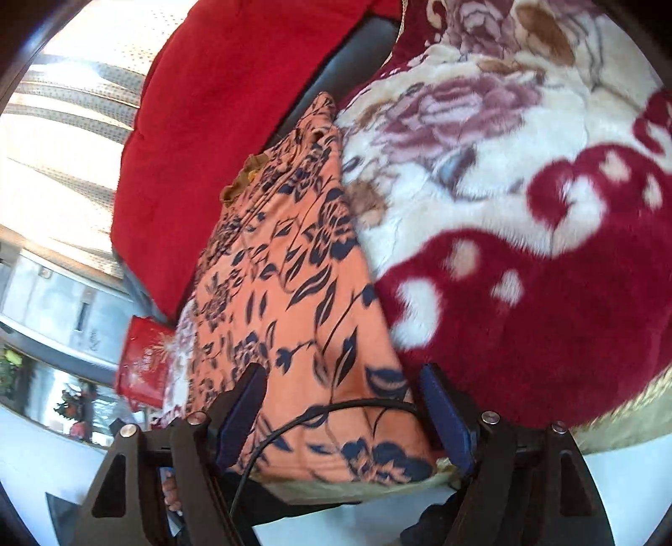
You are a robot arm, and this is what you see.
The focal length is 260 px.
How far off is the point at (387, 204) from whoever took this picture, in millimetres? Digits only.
151
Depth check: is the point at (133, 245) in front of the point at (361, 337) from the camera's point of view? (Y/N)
N
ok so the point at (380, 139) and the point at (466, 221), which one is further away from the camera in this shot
point at (380, 139)
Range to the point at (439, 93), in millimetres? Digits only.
157
